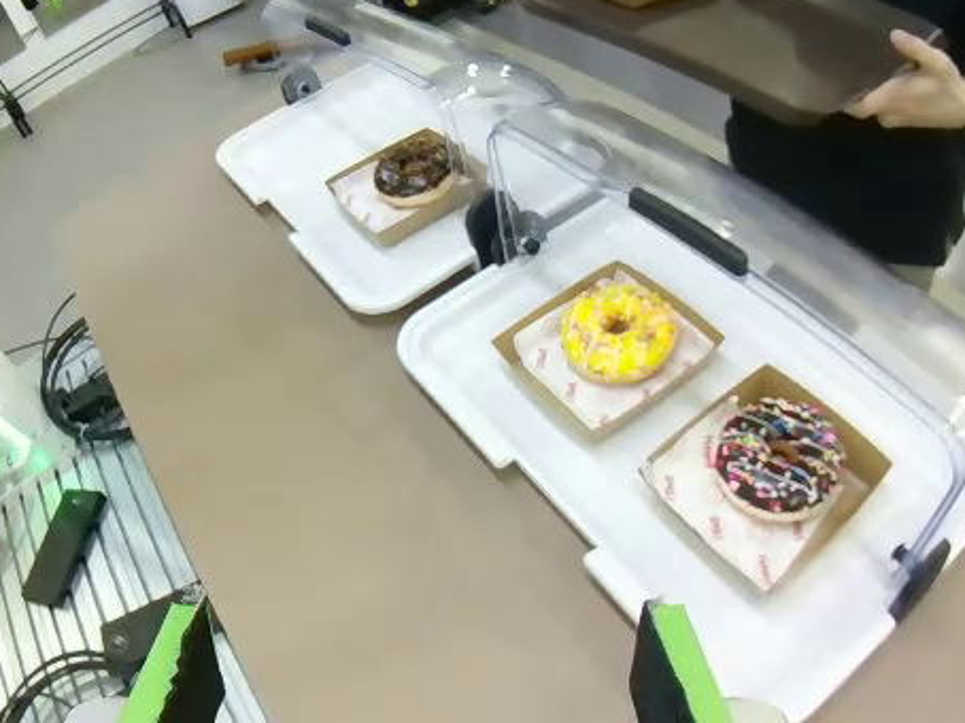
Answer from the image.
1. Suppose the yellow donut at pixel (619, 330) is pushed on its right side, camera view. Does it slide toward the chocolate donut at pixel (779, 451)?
No.
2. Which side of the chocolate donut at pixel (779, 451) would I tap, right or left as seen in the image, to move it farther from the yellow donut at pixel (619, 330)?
Left.
